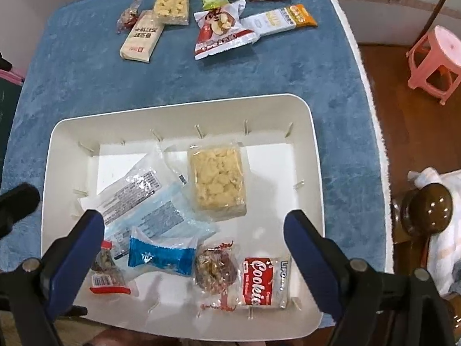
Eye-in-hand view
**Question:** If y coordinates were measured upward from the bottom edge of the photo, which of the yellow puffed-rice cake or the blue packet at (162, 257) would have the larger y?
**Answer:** the yellow puffed-rice cake

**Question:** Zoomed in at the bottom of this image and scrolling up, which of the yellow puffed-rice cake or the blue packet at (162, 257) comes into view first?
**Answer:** the blue packet

